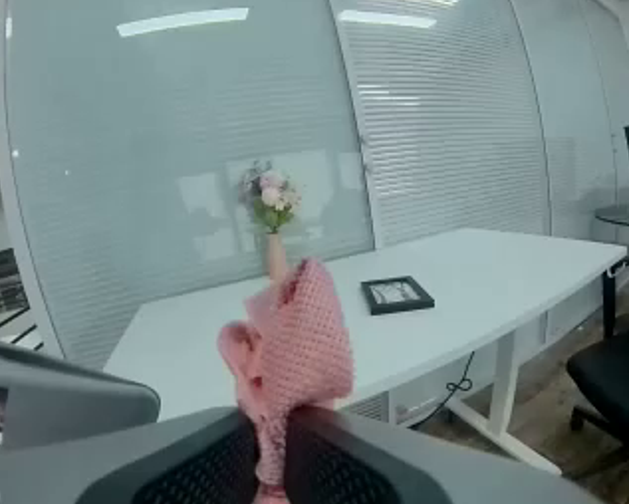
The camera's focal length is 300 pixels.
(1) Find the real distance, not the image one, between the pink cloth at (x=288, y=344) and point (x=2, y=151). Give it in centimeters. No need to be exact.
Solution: roughly 101 centimeters
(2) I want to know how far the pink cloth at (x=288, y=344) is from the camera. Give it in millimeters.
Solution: About 102 millimeters.
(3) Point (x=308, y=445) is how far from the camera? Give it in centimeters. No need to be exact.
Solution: Close to 9 centimeters.
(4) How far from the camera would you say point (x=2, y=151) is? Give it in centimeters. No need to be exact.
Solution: Depth: 55 centimeters.
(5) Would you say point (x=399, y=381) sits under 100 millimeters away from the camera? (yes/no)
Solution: No
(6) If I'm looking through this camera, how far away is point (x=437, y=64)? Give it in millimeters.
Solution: It's about 965 millimeters away.
